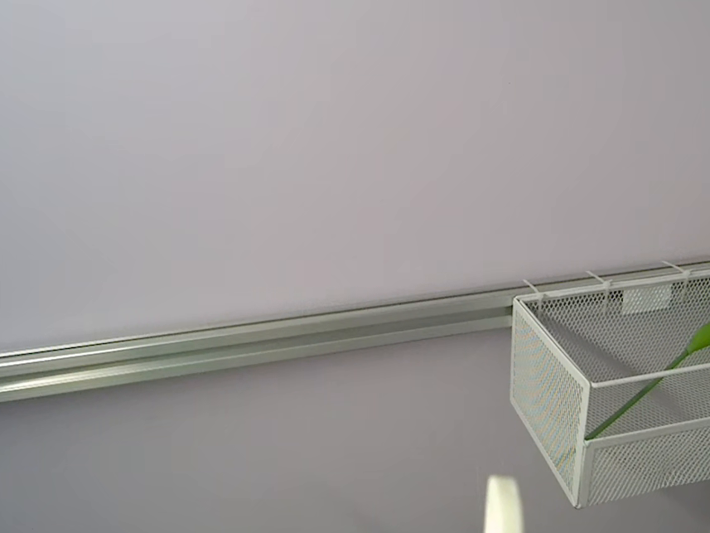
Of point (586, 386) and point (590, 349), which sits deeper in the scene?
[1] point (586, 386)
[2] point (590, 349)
2
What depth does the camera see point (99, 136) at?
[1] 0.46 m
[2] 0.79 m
1
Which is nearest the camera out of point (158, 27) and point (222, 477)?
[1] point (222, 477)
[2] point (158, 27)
2
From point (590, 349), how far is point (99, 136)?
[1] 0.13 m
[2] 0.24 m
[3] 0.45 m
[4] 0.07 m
3
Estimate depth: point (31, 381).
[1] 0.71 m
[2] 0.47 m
2
